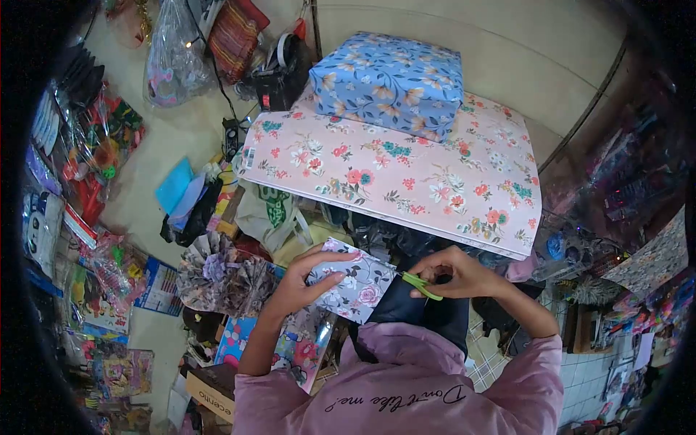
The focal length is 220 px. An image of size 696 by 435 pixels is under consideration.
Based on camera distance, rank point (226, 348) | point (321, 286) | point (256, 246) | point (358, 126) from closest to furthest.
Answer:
1. point (321, 286)
2. point (358, 126)
3. point (226, 348)
4. point (256, 246)

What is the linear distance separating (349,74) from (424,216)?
0.219 metres

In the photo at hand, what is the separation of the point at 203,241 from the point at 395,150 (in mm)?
462

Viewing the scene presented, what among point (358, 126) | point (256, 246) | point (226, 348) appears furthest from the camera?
point (256, 246)

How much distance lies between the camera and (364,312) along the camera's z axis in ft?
1.002

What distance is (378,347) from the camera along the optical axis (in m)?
0.414

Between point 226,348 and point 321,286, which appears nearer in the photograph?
point 321,286

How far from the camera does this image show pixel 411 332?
0.464 meters

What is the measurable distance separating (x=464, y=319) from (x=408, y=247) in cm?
29.0

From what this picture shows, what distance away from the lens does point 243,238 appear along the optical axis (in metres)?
0.849

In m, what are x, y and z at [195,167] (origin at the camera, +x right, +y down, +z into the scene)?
(-0.735, -0.213, 0.760)

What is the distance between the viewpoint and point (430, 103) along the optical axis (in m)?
0.249

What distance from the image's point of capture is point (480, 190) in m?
0.284

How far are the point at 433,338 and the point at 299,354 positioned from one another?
402mm

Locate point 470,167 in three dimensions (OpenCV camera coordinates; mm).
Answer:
(157, -69, 293)

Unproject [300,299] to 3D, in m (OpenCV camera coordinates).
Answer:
(-0.086, 0.114, 0.282)

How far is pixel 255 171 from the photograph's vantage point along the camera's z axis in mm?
331

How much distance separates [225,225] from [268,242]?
0.599 feet

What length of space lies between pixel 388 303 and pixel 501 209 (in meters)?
0.361

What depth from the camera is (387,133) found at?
317 millimetres

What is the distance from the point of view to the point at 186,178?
0.718 meters

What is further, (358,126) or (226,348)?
(226,348)

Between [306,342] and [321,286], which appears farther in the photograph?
[306,342]
